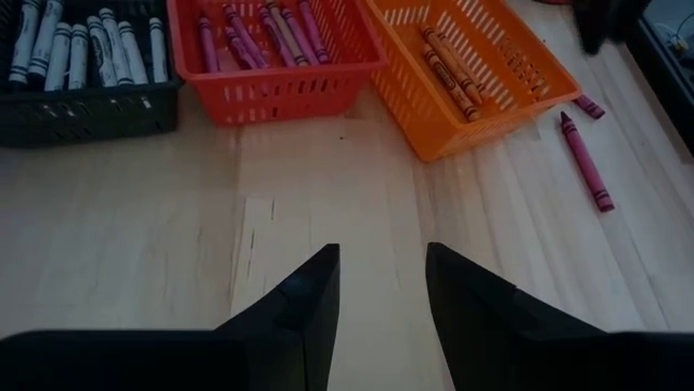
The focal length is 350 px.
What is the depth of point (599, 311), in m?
0.222
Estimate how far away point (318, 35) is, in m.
0.268
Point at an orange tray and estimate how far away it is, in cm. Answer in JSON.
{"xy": [477, 59], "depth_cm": 29.1}
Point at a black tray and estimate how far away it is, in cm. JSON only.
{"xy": [87, 65], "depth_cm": 22.0}
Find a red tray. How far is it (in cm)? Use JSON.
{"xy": [277, 49], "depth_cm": 26.2}
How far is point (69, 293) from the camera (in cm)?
16.6
